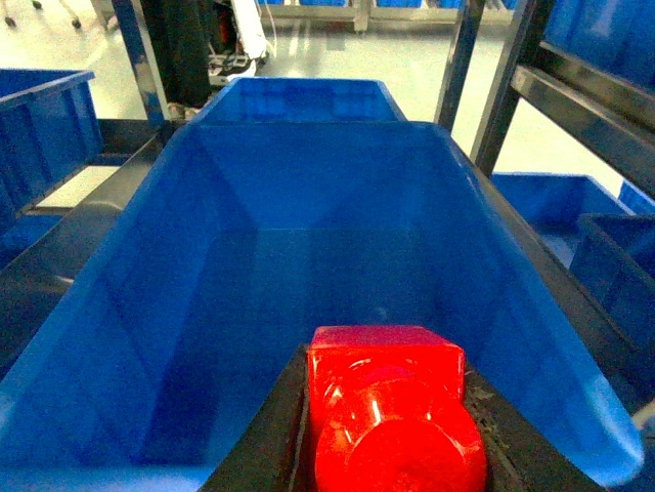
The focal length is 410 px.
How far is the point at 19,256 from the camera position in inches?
19.41

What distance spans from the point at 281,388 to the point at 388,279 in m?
0.469

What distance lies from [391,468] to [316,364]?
23 millimetres

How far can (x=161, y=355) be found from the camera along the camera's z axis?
15.26 inches

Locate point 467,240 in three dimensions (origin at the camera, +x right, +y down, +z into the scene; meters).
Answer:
(0.130, -0.016, 0.398)

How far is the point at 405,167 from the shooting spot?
1.820ft

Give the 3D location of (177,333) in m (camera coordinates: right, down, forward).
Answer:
(-0.163, 0.081, 0.435)

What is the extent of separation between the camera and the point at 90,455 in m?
0.268

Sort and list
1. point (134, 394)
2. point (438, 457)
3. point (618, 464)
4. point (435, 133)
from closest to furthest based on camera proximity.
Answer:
point (438, 457), point (618, 464), point (134, 394), point (435, 133)

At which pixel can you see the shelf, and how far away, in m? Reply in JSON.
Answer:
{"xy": [463, 62], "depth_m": 0.855}

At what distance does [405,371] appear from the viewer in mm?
76

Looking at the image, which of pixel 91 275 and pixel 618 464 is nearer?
pixel 618 464

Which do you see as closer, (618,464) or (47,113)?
(618,464)

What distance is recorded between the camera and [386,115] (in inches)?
30.25

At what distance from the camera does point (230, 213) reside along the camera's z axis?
0.584 m

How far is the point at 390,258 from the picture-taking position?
22.22 inches

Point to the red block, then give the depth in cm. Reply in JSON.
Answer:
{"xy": [394, 411], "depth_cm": 6.6}

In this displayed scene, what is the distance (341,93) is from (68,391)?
820mm

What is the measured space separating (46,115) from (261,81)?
1.358 feet

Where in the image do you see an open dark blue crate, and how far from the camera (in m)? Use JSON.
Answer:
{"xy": [298, 236], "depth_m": 0.599}
